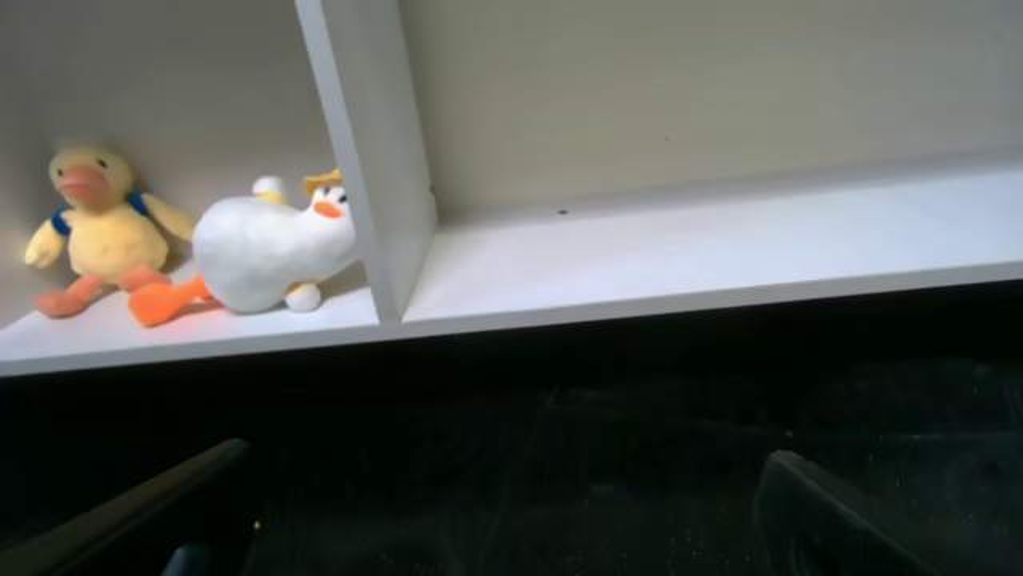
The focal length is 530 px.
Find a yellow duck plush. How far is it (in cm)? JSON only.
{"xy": [115, 240], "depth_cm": 39.8}
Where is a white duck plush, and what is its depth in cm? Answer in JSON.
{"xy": [272, 248], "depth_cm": 32.8}
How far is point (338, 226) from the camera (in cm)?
32.9
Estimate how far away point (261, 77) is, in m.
0.399
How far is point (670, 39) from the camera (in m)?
0.407
